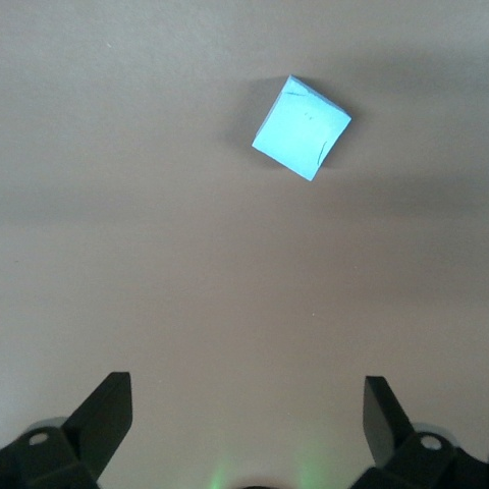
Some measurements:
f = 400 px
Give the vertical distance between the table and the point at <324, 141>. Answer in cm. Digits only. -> 5
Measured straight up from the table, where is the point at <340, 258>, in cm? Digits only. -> 0
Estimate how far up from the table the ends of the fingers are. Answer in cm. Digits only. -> 28
